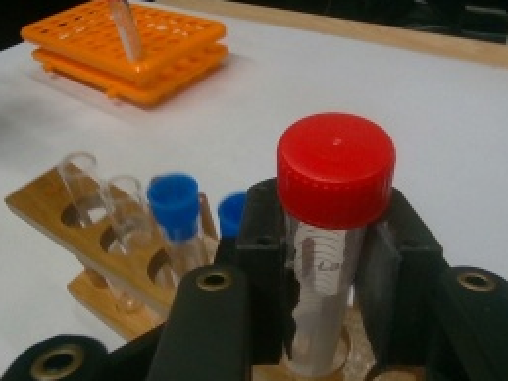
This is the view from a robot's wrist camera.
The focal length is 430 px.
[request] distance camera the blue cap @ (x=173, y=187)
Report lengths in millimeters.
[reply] 139 millimeters
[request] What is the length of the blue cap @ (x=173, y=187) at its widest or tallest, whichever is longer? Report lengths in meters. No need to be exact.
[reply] 0.02 meters
